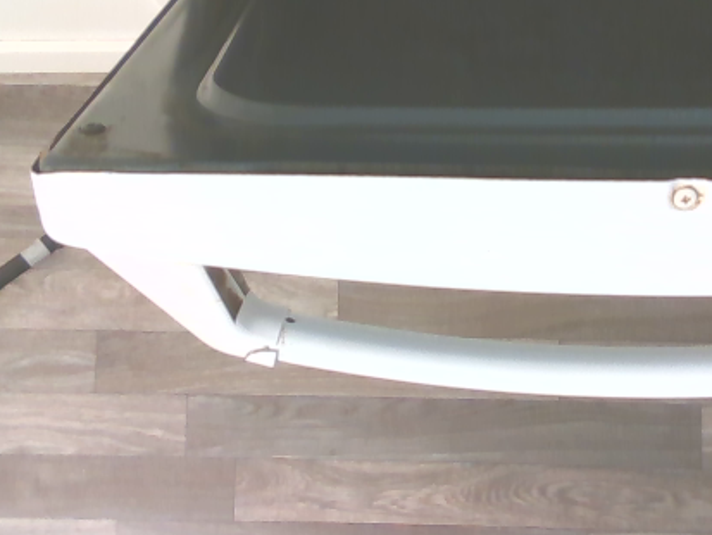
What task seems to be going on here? No clear task can be made out; the camera is just looking down at a white appliance-like object with a dark top.
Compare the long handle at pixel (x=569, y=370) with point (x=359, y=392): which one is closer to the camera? long handle at pixel (x=569, y=370)
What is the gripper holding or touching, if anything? No gripper can be seen, so nothing is shown being held or touched.
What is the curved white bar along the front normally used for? Gripping, to pull or move something
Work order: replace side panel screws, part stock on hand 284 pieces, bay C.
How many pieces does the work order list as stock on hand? 284 pieces
